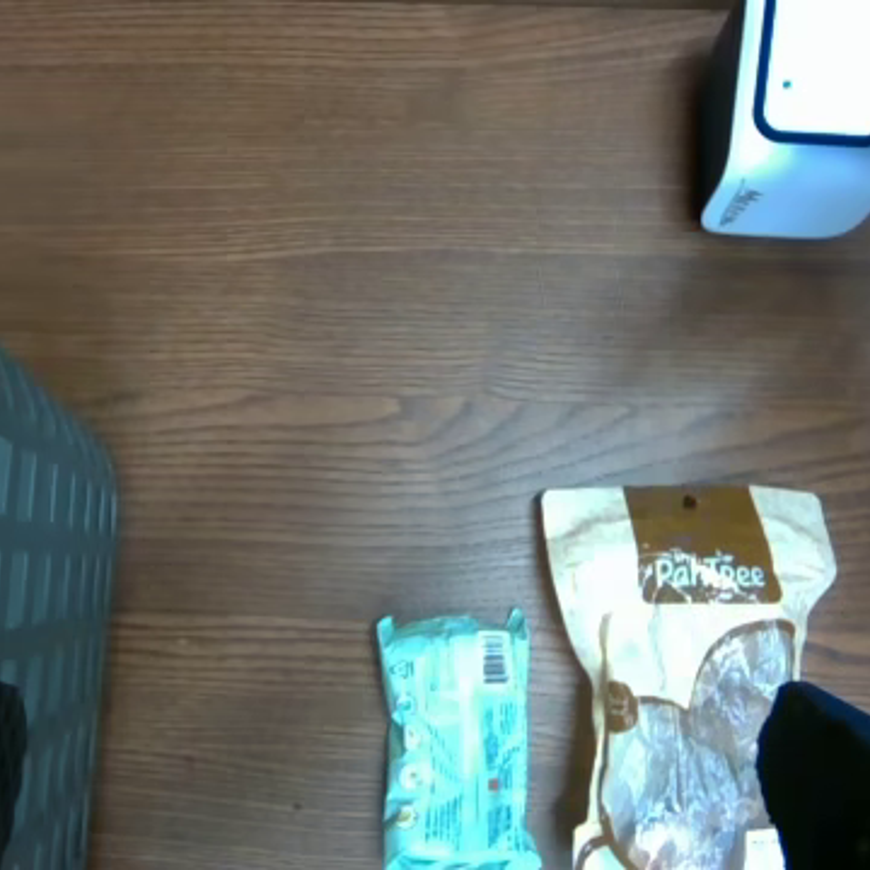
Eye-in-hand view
How far forward of the tool tip is the tan pouch, along the tool axis? Answer in mm. approximately 251 mm
Determine the axial distance between the fingertips and the teal packet near (455, 660). Answer in mm. approximately 235 mm
Is the gripper to the left of the teal packet near (455, 660) in the image? Answer yes or no. yes
